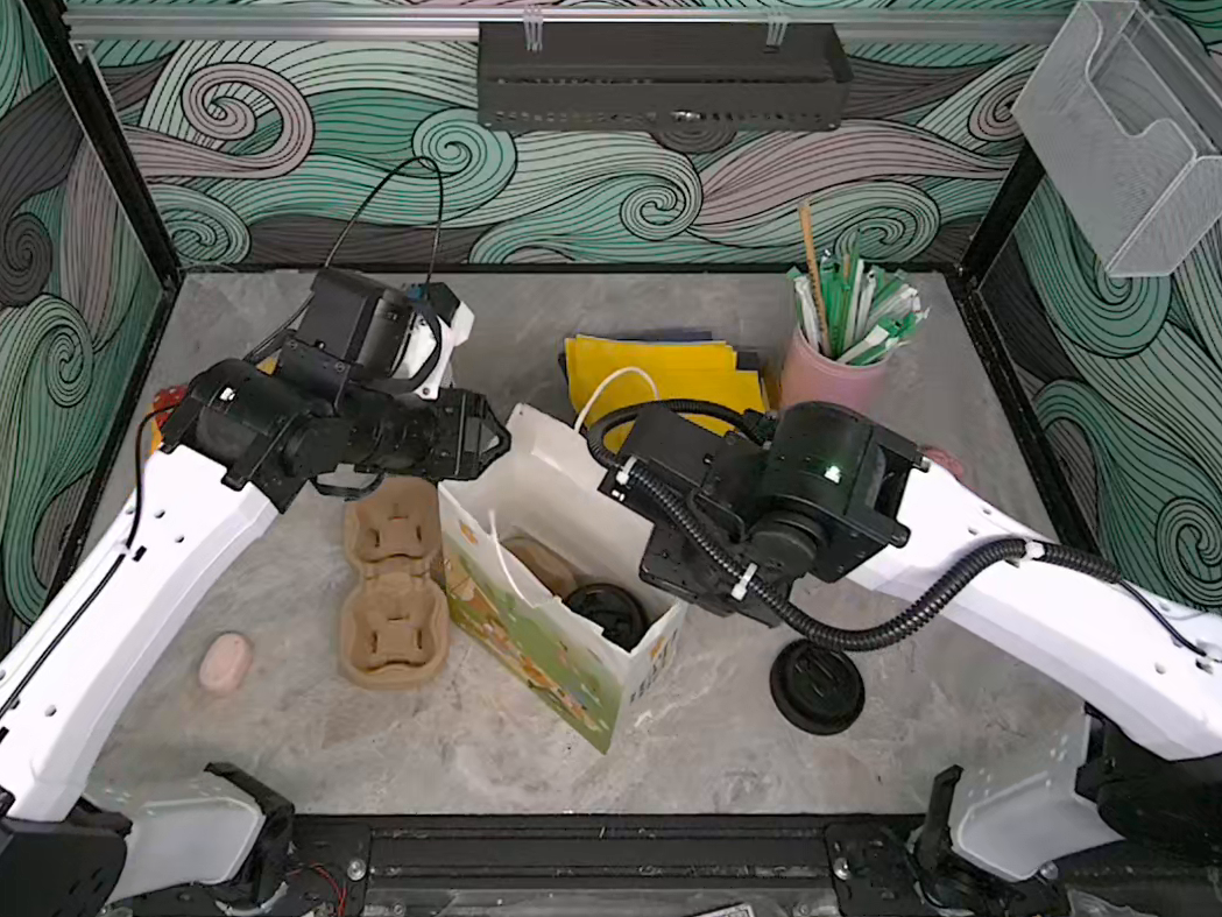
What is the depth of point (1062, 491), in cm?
105.6
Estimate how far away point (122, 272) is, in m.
1.161
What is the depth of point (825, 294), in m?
0.957
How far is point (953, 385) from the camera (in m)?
1.108
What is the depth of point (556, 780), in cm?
80.2
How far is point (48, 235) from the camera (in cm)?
97.9
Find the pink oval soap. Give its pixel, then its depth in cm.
(225, 661), 84.8 cm
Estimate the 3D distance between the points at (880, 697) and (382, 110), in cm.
88.2
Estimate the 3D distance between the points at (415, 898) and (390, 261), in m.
0.793
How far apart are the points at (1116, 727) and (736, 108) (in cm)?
66.6
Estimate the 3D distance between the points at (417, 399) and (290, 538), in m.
0.436
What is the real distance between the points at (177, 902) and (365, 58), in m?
0.884
